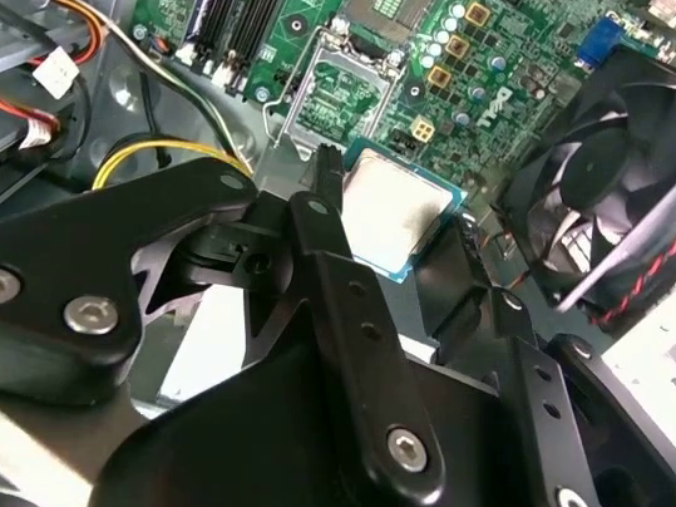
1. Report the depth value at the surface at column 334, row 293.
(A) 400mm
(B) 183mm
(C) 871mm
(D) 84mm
D
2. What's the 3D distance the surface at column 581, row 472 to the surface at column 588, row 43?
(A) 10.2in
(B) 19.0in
A
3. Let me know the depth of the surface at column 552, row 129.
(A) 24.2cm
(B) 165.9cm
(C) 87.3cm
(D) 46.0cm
A
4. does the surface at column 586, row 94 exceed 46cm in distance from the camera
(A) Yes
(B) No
B
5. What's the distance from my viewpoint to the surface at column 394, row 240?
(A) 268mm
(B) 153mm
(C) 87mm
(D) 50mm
B
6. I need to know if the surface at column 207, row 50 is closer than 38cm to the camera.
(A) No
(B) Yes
B
